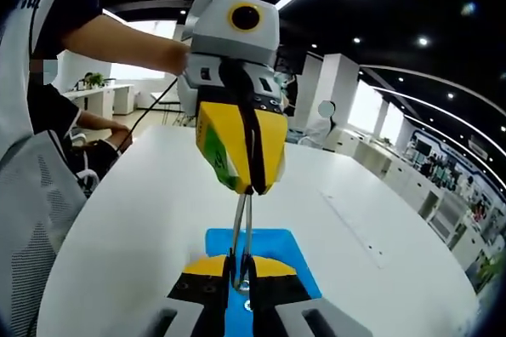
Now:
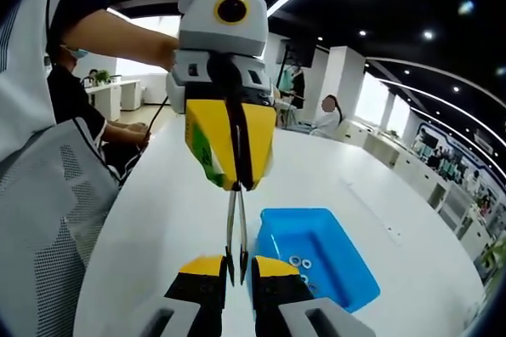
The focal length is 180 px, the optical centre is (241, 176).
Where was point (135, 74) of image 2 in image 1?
[129, 78]
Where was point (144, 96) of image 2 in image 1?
[136, 101]
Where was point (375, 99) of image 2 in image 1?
[368, 106]
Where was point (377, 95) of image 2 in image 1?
[370, 103]
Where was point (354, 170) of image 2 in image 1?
[338, 181]
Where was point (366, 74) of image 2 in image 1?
[360, 82]
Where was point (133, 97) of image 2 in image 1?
[126, 101]
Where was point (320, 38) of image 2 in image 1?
[314, 45]
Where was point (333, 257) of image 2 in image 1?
hidden
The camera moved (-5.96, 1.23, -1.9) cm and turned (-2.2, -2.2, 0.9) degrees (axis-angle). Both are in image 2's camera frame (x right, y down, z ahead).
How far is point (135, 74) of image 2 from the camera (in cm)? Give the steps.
Same point in image 1: (129, 78)
Lens distortion: too large to triangulate
Estimated depth ≈ 334.5 cm
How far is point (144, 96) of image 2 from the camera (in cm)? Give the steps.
Same point in image 1: (136, 101)
Lens distortion: too large to triangulate
Estimated depth ≈ 370.3 cm
